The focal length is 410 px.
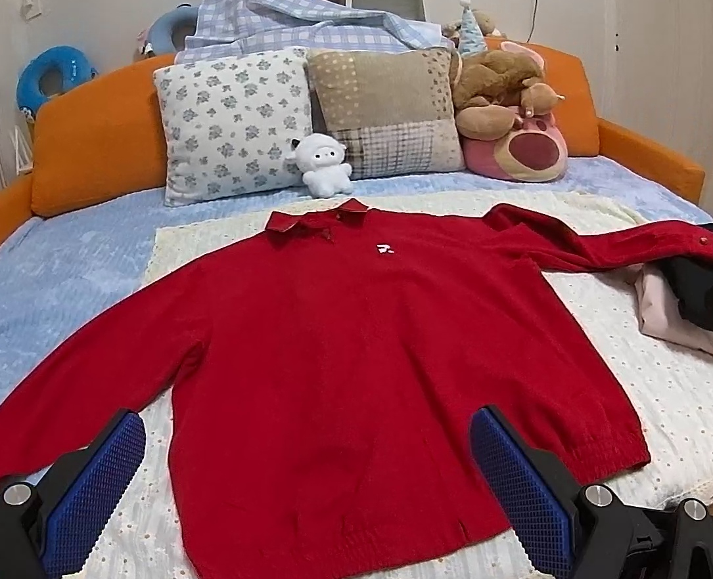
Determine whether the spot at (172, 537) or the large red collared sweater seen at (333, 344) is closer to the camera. The spot at (172, 537)
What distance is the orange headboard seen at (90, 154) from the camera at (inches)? Approx. 37.2 inches
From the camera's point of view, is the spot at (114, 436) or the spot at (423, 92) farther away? The spot at (423, 92)
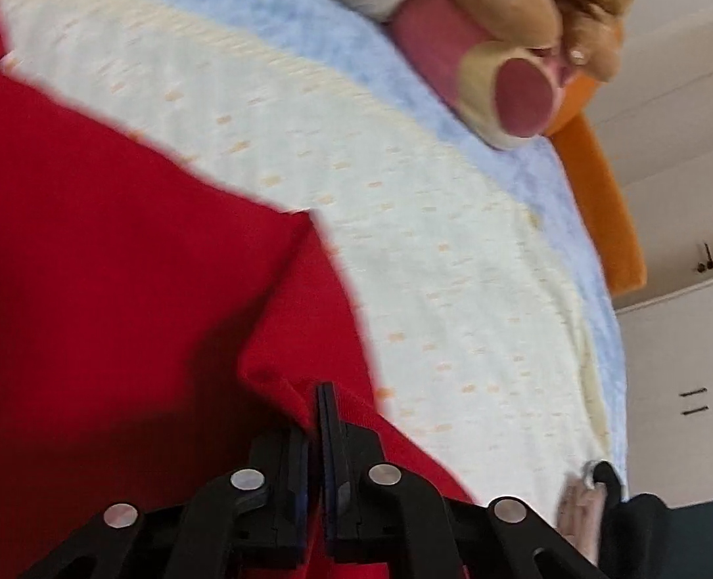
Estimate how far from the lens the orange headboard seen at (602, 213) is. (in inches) Approx. 31.7 inches
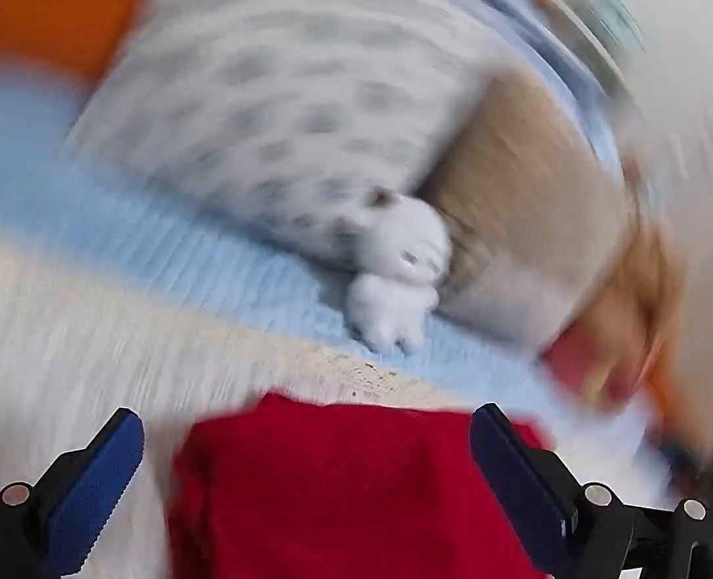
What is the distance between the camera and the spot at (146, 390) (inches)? Approx. 9.7 inches
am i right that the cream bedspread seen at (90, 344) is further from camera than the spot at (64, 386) Yes
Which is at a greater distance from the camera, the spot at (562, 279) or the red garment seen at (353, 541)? The spot at (562, 279)
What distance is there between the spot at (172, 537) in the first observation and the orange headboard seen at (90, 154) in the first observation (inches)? Approx. 42.7 inches
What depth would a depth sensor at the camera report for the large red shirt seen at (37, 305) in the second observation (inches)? Approx. 3.9 inches
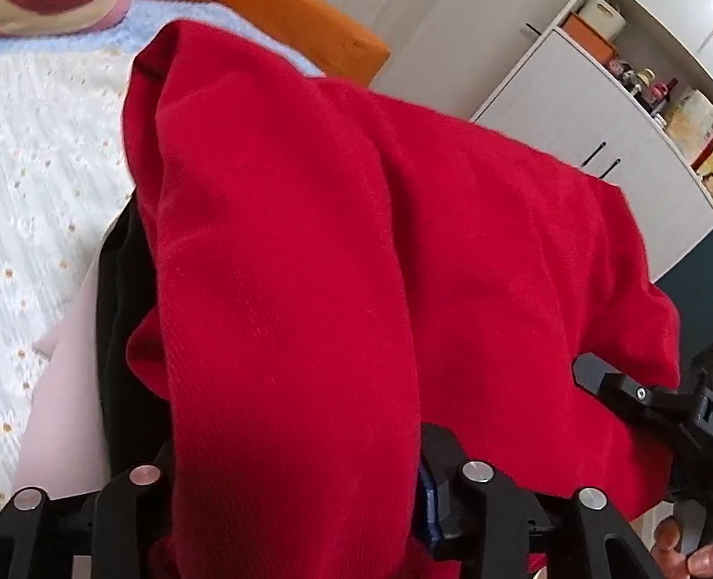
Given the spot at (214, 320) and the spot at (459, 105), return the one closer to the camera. The spot at (214, 320)
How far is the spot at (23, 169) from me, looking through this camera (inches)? Approx. 8.7 inches
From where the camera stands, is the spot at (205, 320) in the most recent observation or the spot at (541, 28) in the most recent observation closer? The spot at (205, 320) in the most recent observation
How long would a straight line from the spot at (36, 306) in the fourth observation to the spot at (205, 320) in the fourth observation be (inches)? Approx. 7.5 inches
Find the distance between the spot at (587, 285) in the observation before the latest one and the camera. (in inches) Approx. 22.1 inches
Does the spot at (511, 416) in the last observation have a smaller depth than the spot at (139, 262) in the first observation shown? Yes
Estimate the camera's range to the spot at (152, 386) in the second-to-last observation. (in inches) Approx. 9.8 inches
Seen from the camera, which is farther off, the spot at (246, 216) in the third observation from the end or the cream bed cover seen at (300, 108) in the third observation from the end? The cream bed cover seen at (300, 108) in the third observation from the end
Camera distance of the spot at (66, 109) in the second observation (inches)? Approx. 5.0 inches
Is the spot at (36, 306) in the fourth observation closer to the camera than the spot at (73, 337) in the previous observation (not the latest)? Yes
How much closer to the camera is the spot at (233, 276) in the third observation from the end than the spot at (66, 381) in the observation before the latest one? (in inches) 1.9 inches
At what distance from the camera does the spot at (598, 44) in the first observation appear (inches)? Approx. 53.6 inches
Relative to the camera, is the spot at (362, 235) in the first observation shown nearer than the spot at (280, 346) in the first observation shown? No
